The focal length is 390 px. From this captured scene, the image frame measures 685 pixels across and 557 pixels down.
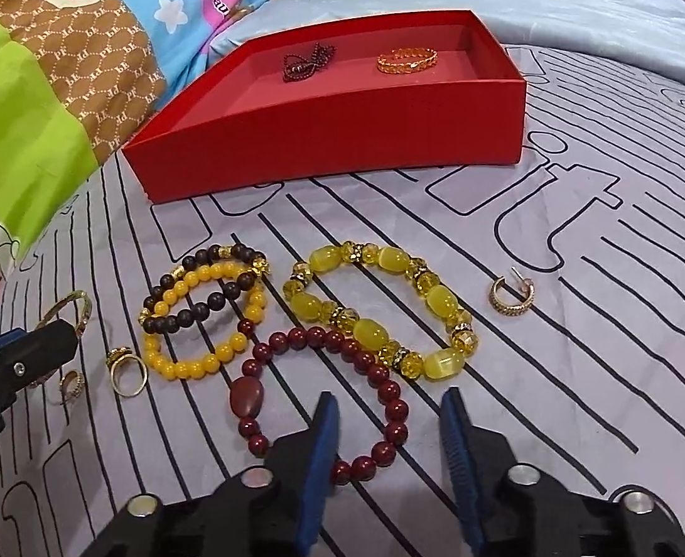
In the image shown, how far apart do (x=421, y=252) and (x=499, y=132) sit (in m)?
0.079

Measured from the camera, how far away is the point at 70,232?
0.885 ft

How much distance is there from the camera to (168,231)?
226 millimetres

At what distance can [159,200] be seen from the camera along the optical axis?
0.246m

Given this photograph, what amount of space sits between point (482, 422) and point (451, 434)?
2.3 cm

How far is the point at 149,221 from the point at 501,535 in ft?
0.852

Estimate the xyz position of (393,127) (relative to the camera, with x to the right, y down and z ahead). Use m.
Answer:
(0.024, -0.077, 0.187)

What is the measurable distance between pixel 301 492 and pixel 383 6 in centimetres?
52.9

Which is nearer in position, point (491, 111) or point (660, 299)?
point (660, 299)

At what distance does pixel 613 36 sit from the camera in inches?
11.55

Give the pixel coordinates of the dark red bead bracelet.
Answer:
(326, 389)

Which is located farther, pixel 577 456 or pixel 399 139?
pixel 399 139

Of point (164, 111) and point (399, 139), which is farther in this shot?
point (164, 111)

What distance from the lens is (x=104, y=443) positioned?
5.50 inches

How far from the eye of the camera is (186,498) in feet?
0.387

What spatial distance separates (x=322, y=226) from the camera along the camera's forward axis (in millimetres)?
193

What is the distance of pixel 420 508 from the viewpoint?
0.101 m

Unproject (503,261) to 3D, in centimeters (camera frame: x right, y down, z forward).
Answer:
(6.8, -0.8, 15.5)
